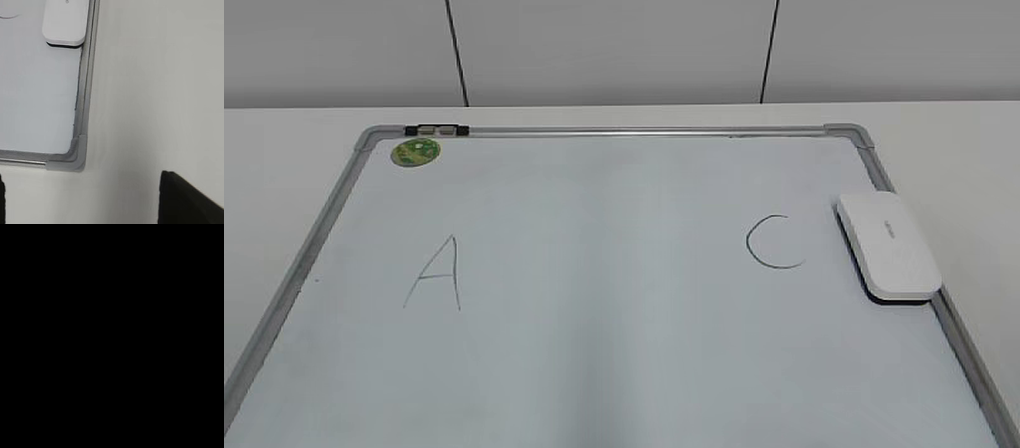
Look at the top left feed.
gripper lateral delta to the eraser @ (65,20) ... left: 15 millimetres
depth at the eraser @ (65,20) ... 420 millimetres
